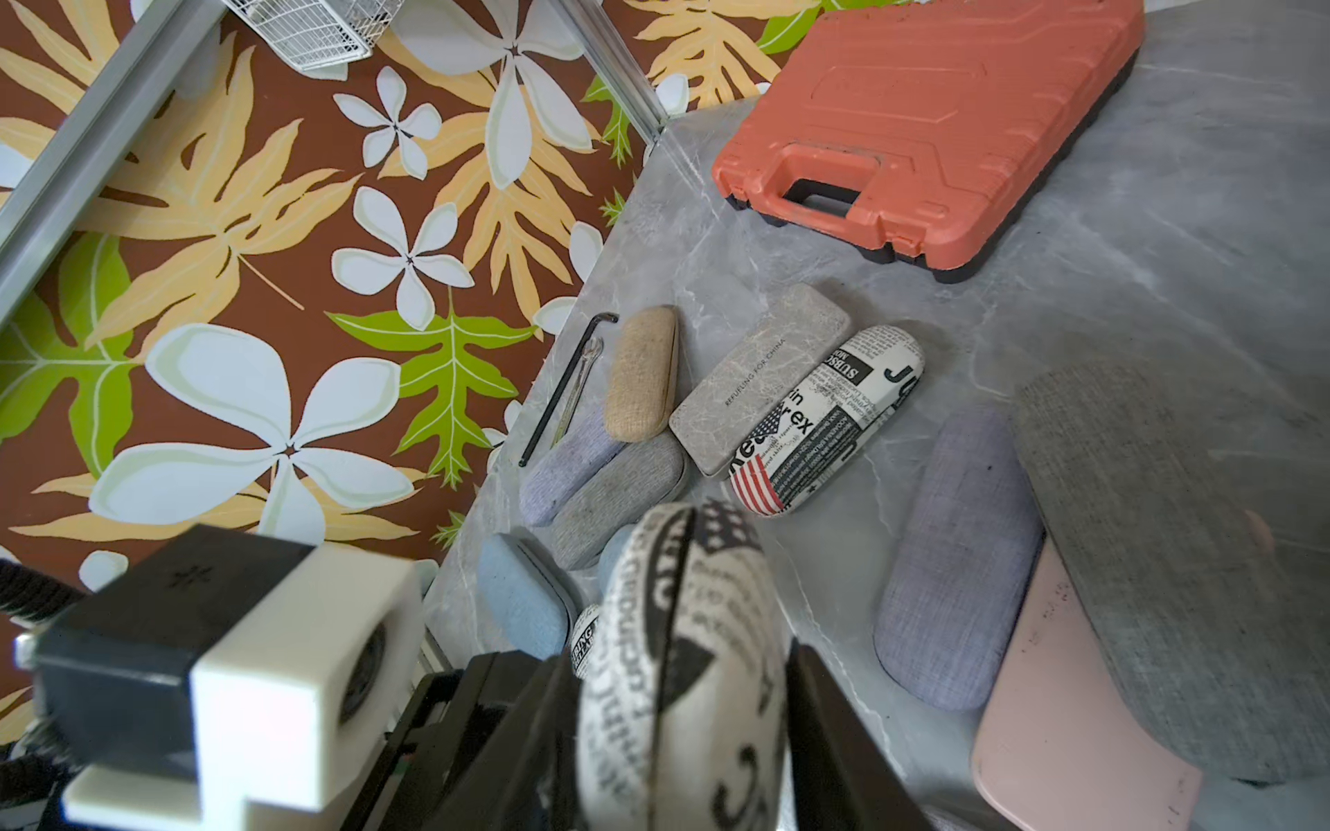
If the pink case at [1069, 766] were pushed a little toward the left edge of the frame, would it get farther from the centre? no
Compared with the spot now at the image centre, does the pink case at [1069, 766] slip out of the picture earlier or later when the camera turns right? later
